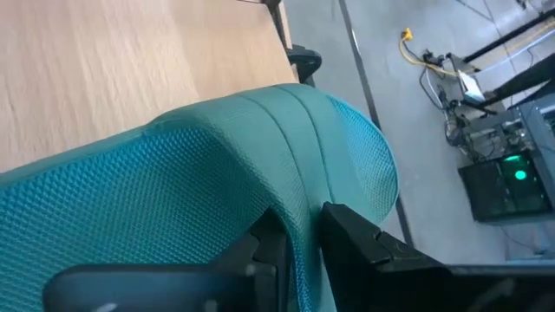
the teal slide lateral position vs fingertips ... Left 56 mm
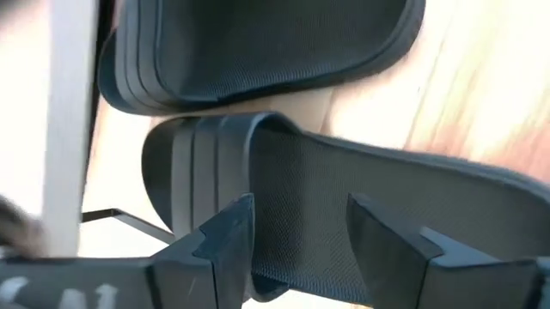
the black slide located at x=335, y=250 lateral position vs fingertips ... Right 25 mm
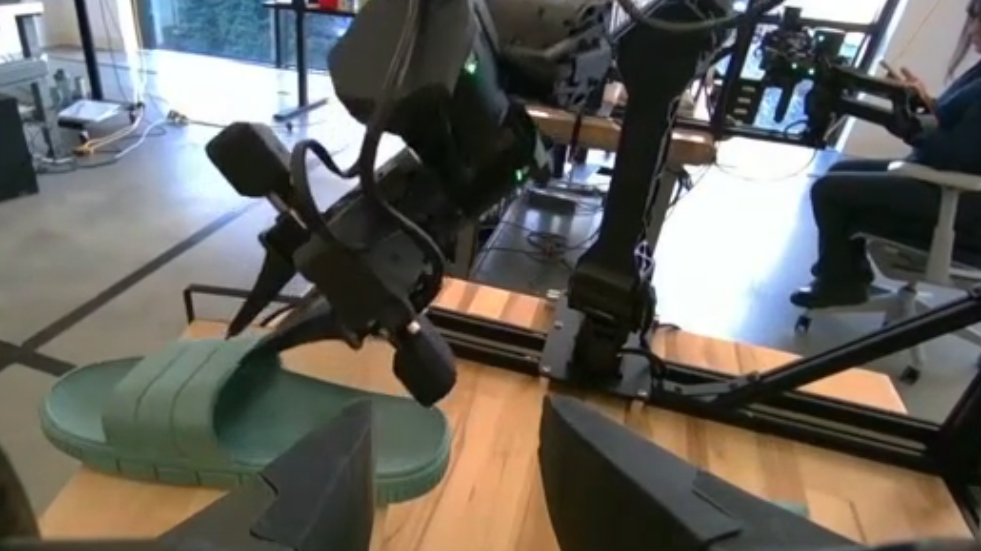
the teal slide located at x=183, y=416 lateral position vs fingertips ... Left 143 mm
